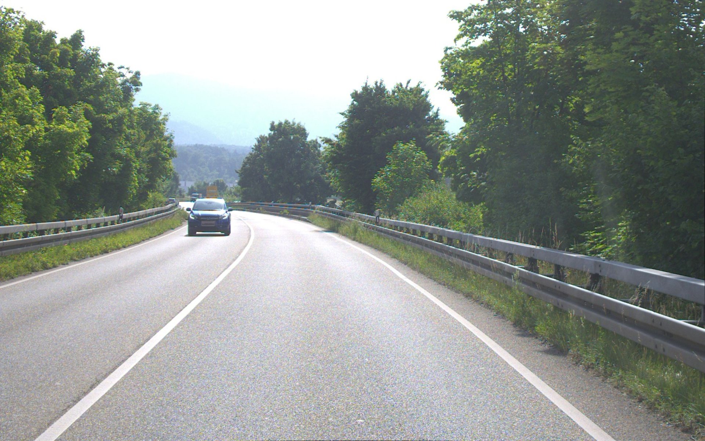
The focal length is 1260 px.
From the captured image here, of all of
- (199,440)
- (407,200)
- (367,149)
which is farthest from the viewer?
(367,149)

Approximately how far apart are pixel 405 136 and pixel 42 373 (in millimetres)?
53858

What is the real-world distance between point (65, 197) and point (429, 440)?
33.8 m

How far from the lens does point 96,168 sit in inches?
1810

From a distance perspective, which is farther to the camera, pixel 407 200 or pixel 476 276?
pixel 407 200

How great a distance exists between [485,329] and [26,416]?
25.0ft

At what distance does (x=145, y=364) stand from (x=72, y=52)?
37608 millimetres

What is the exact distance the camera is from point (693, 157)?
14.1m

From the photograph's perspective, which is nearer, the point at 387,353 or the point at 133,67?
the point at 387,353

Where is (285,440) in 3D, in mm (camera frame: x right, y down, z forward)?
(-441, 1518, 8583)

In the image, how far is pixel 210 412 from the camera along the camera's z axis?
9.74 meters

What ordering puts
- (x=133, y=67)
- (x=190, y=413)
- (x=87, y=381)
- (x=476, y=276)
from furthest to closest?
(x=133, y=67), (x=476, y=276), (x=87, y=381), (x=190, y=413)

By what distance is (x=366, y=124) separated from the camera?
224 feet

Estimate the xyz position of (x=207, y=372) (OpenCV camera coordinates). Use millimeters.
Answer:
(-1352, 1463, 11902)

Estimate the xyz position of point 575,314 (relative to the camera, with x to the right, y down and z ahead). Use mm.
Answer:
(2360, 1021, 13195)

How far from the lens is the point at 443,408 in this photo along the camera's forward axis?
9.89 meters

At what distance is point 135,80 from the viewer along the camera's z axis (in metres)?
61.9

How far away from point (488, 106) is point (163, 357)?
1789 centimetres

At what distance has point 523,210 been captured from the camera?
27.4 metres

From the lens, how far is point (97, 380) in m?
11.4

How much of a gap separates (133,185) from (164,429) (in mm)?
51308

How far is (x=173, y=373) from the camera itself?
11.9 m
